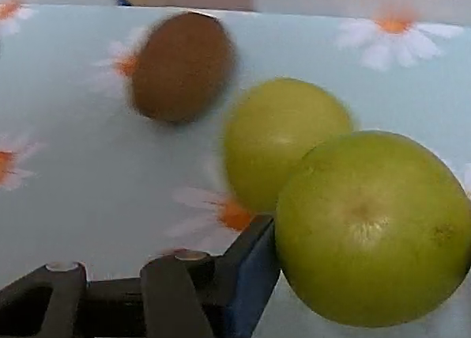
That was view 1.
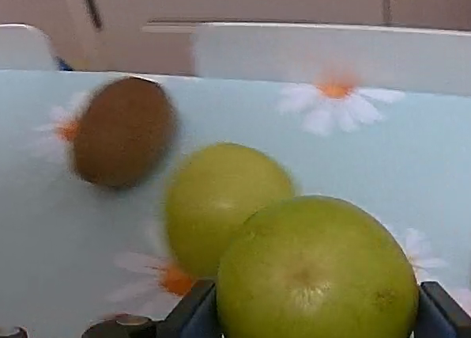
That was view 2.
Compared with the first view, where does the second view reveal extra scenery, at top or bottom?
top
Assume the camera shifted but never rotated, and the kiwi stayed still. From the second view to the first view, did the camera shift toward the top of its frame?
no
